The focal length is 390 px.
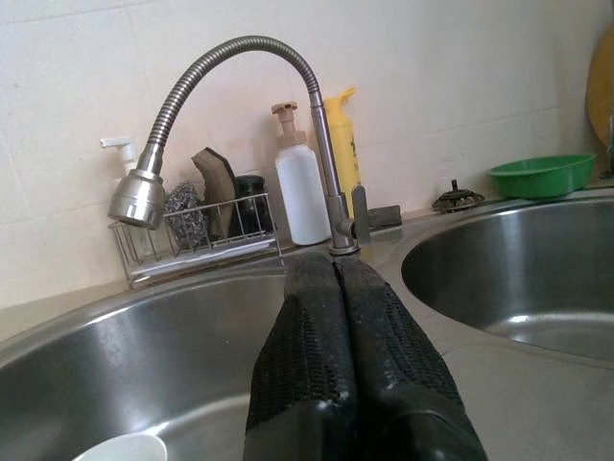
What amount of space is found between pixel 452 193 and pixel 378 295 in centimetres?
55.1

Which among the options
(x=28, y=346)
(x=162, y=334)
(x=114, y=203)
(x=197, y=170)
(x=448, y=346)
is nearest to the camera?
(x=448, y=346)

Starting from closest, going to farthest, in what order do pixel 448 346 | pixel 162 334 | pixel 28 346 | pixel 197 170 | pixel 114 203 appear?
1. pixel 448 346
2. pixel 114 203
3. pixel 28 346
4. pixel 162 334
5. pixel 197 170

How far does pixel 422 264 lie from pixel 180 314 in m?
0.29

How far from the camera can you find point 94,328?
430mm

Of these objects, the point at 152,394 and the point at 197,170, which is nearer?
the point at 152,394

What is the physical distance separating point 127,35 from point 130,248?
0.28 meters

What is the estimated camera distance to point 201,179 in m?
0.53

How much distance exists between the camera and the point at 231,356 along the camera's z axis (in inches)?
18.63

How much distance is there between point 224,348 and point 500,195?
0.45m

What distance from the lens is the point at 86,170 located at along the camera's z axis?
52.3 centimetres

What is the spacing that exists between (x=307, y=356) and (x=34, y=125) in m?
0.59

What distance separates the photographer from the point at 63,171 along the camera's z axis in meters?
0.52

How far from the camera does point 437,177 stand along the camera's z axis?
614 millimetres

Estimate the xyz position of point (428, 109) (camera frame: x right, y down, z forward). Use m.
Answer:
(0.179, -0.180, 0.592)

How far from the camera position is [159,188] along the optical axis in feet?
1.00

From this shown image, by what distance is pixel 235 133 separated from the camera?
1.800ft

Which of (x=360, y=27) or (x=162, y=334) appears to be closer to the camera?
(x=162, y=334)

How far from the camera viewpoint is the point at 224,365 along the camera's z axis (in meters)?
0.47

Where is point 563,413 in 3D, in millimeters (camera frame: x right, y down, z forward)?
(113, 82, 174)

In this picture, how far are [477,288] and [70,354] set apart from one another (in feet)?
1.59

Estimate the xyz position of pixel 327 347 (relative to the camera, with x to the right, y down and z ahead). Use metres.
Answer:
(0.003, 0.019, 0.062)
